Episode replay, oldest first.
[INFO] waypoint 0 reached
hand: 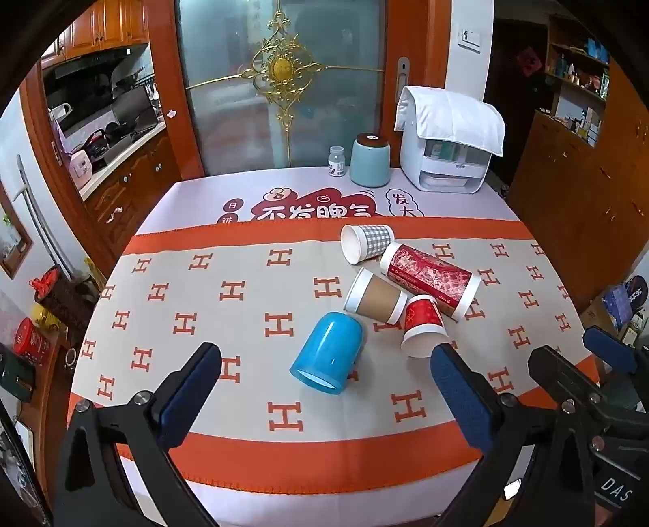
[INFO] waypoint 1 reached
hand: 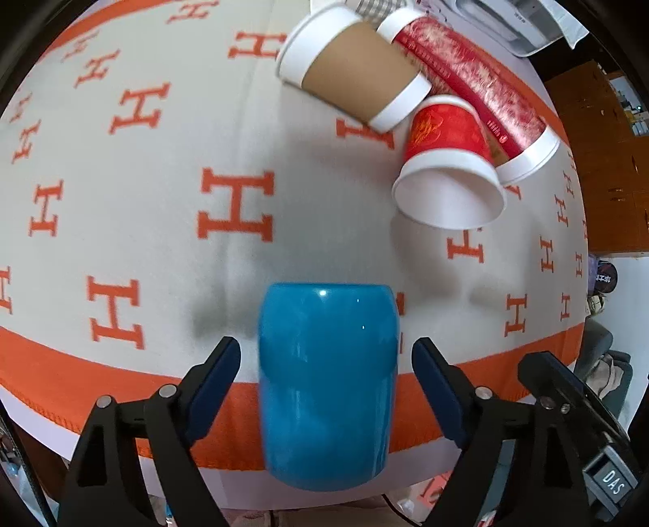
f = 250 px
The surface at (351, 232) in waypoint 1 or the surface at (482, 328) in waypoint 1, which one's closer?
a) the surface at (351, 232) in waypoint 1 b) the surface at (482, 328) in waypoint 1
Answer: a
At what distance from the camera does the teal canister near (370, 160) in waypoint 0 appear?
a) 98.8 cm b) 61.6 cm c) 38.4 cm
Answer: b
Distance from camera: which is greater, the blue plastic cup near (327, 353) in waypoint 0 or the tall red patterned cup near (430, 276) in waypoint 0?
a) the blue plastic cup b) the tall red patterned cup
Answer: b
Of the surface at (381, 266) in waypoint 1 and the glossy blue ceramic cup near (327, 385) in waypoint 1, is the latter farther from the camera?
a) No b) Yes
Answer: a
